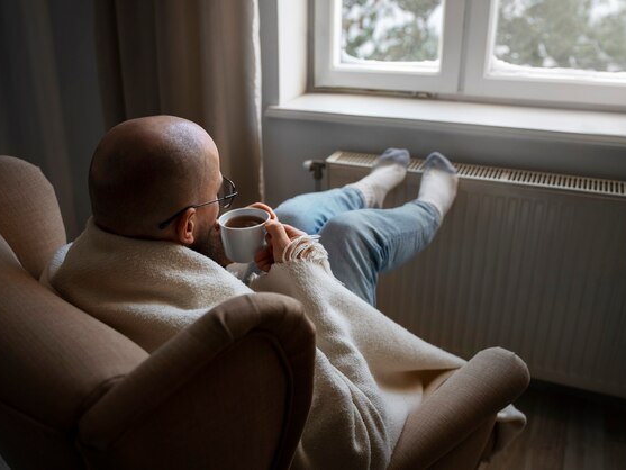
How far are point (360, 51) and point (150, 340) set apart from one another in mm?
1466

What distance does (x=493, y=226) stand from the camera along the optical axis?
68.6 inches

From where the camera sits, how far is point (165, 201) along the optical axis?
93 centimetres

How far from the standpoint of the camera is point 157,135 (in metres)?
0.91

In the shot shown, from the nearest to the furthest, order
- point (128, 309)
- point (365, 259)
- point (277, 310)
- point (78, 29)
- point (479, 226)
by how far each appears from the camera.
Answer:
point (277, 310) < point (128, 309) < point (365, 259) < point (479, 226) < point (78, 29)

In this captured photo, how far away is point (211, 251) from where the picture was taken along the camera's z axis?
3.56 feet

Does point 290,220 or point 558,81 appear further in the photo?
point 558,81

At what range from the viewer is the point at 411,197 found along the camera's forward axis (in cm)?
182

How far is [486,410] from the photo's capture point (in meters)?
1.03

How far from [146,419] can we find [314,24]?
5.40ft

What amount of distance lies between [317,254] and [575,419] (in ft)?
3.78

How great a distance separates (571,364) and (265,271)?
3.53ft

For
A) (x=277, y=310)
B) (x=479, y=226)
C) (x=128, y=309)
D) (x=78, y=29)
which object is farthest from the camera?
(x=78, y=29)

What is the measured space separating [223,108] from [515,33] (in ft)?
2.82

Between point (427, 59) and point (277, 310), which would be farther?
point (427, 59)

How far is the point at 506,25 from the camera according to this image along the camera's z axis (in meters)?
1.87

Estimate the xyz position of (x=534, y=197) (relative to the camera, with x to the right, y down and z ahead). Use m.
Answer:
(0.56, -0.10, 1.66)

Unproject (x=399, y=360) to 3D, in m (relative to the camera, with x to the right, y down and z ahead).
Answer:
(0.16, 0.22, 1.17)

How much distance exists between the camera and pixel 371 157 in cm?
187

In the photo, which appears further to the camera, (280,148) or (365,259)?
(280,148)

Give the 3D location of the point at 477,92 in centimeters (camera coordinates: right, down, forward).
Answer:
(49, -42, 196)

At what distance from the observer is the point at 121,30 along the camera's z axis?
1.81 metres

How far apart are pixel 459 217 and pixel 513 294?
0.26 m
